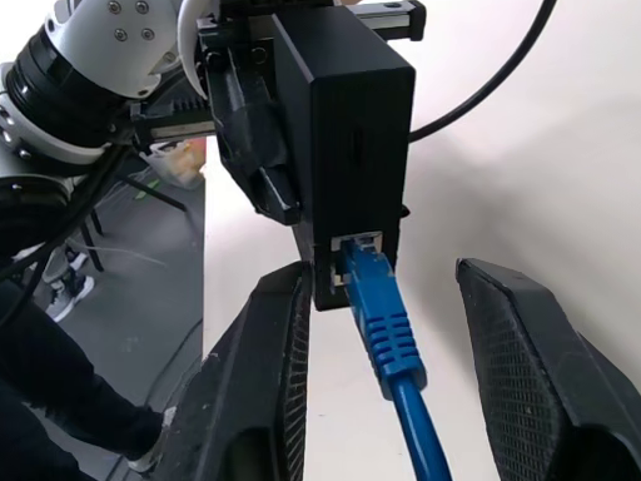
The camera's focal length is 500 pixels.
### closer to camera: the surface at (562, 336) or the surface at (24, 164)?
The surface at (562, 336).

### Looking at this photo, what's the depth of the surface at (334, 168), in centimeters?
Roughly 10.0 centimeters.

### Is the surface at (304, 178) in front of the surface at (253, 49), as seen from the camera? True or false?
True.

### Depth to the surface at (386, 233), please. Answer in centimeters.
Roughly 11.2 centimeters.

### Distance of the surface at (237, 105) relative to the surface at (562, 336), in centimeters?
Roughly 9.8 centimeters.

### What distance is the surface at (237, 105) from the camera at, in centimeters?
Roughly 13.2 centimeters.

